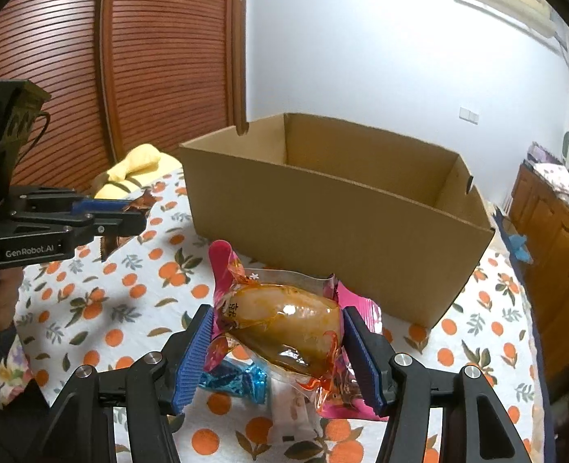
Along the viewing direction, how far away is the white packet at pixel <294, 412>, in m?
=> It's about 0.146 meters away.
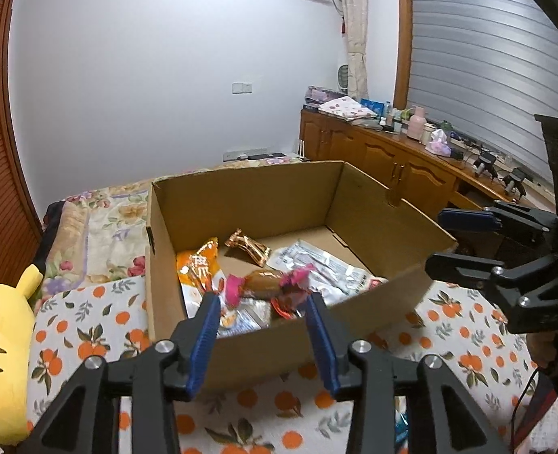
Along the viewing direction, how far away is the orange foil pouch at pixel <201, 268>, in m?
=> It's about 0.309 meters away.
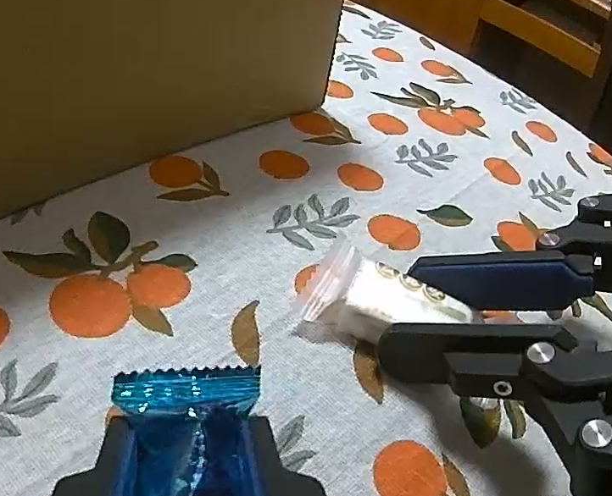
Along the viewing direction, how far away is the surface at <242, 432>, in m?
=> It's about 0.106 meters away.
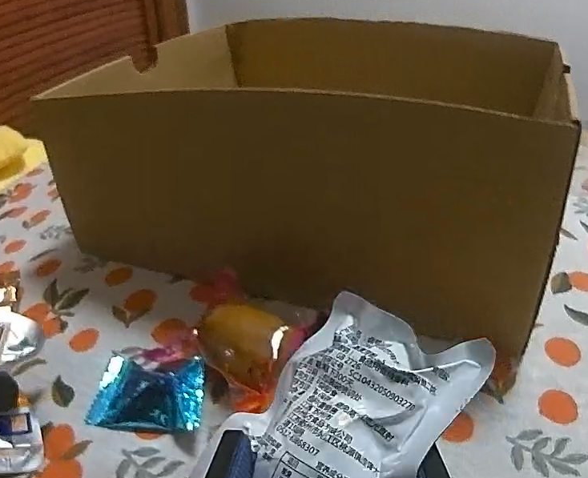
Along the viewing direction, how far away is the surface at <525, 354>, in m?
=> It's about 0.221 meters away.
